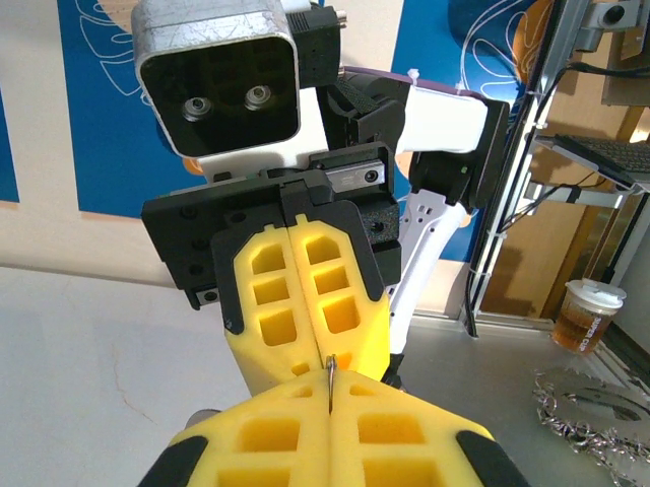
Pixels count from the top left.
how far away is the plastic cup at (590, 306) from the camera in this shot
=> Roughly 28.9 in.
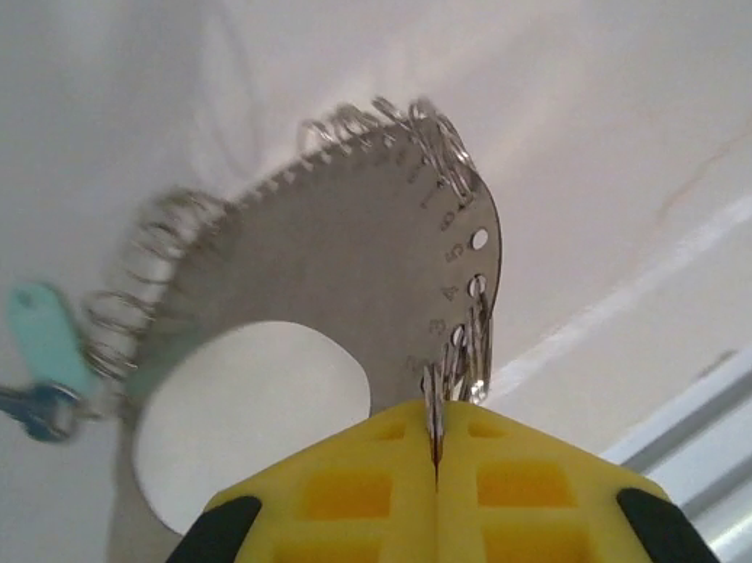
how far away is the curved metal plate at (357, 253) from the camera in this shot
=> Roughly 8.6 in.
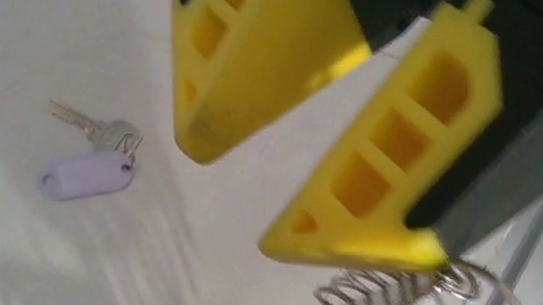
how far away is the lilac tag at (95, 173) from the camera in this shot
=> Roughly 11.0 in.
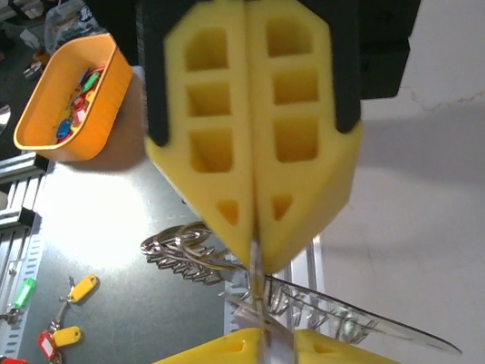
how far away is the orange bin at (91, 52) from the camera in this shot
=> Roughly 27.0 in.
